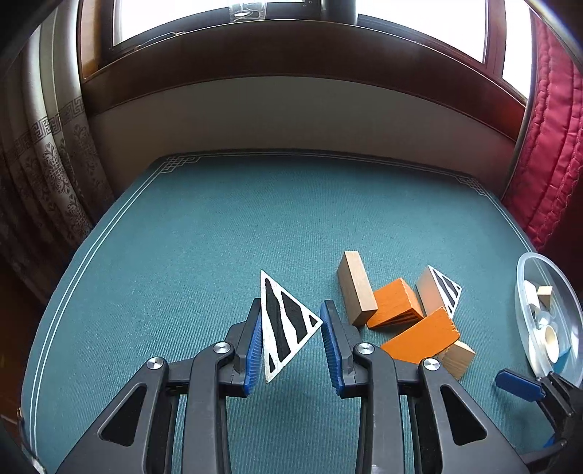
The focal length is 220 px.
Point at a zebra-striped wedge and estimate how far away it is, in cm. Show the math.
Location: (286, 325)
Edge pixels: (262, 326), (321, 324)
Apparent span = √((321 − 262)² + (326 − 324)²) = 59 px
Physical span ≈ 2.8 cm
Depth = focal length × physical span / apparent span = 220 × 2.8 / 59 = 10.4 cm
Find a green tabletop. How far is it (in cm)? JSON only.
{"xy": [218, 226], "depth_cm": 25.3}
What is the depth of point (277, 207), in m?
0.28
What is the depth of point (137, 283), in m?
0.19
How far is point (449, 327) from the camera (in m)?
0.12
